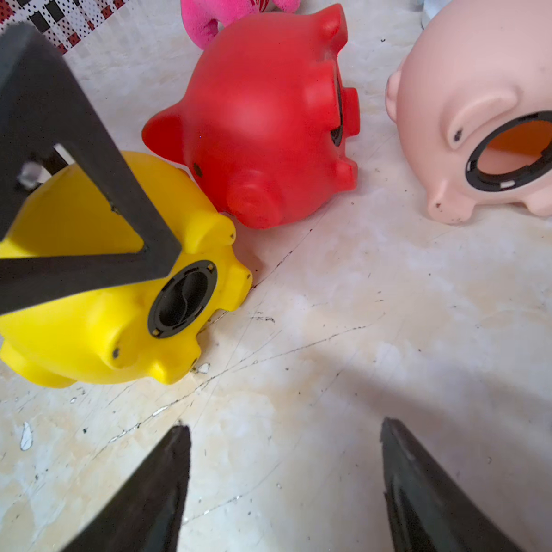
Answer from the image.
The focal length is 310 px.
Figure out if the end effector must move up or down in its own image frame to point at the red piggy bank.
a. up
b. down
Answer:
a
If the end effector travels 7 centimetres straight along where it's pointed, does it stop short of the red piggy bank?
a. No
b. Yes
Answer:
b
What's the sideways correction so the jaws line up with the red piggy bank?
Answer:
left: 1.1 centimetres
